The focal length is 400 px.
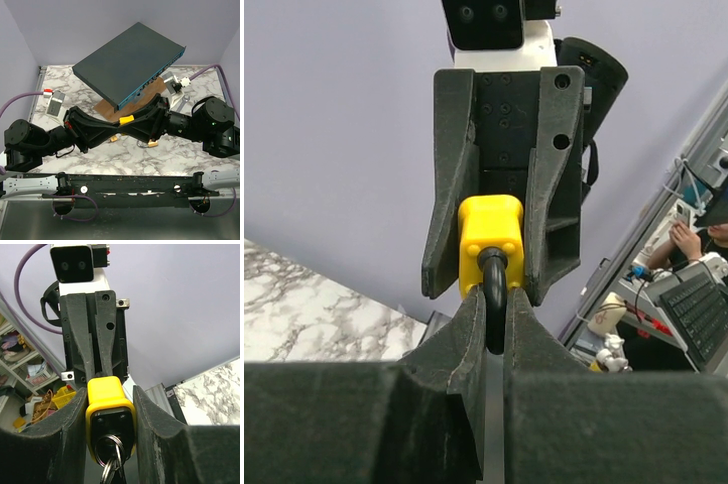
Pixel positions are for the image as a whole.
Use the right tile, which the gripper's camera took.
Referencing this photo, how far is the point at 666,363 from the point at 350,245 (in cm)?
129.8

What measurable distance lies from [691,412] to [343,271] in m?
0.959

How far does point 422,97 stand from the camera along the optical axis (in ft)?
2.443

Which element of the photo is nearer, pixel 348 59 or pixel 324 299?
pixel 348 59

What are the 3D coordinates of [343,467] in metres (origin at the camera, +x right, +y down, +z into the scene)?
(-0.011, 0.017, 0.030)

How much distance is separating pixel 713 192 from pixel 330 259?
0.786 m

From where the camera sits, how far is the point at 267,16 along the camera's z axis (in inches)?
28.57

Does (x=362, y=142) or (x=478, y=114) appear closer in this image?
(x=478, y=114)

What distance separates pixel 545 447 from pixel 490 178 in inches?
7.01

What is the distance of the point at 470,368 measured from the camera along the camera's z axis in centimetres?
7.5

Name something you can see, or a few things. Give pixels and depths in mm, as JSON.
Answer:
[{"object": "black shackle", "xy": [493, 274], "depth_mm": 133}]

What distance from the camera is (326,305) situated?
0.815 metres

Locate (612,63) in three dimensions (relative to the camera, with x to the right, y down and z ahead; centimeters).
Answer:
(8.7, -12.2, 26.5)

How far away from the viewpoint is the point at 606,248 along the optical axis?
81.2 cm

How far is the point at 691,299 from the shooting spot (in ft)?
2.254

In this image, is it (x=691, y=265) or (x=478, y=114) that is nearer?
(x=478, y=114)

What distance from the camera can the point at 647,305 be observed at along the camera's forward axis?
805mm

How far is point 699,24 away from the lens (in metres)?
0.625
